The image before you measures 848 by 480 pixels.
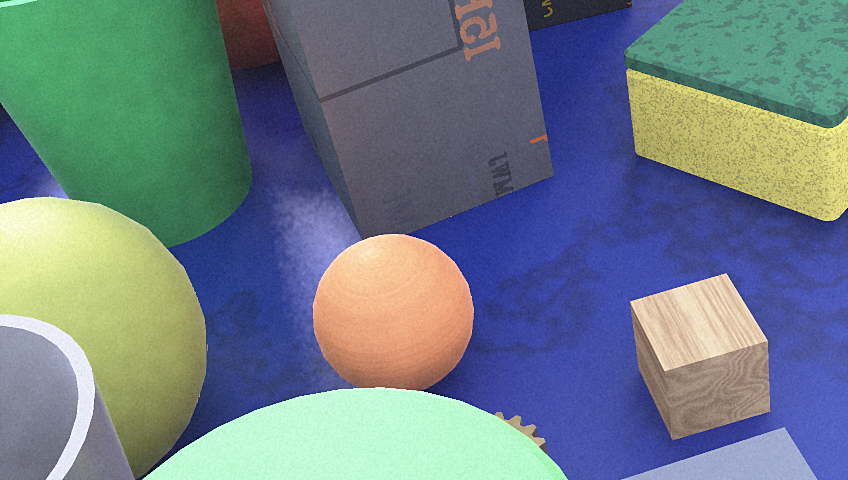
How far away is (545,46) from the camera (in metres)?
0.444

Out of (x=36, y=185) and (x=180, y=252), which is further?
(x=36, y=185)

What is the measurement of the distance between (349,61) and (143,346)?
0.331ft

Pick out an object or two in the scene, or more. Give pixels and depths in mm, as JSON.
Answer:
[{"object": "cube", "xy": [701, 356], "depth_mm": 281}]

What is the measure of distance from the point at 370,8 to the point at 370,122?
3.6cm

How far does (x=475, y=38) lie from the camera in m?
0.345

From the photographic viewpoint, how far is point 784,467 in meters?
0.239

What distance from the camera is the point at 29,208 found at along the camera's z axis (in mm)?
299

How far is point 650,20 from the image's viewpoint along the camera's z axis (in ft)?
1.450

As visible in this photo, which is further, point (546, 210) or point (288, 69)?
point (288, 69)

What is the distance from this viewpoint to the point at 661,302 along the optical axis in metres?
0.297

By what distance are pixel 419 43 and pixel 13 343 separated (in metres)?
0.151

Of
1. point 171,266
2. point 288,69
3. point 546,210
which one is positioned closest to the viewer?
point 171,266

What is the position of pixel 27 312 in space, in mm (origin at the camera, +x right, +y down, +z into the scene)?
(-91, 17, 274)

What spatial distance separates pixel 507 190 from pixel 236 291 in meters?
0.091

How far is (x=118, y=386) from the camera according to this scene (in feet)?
0.922

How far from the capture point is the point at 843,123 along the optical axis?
0.323 meters

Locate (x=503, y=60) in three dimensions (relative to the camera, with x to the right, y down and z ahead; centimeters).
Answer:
(2.3, -5.3, 35.2)
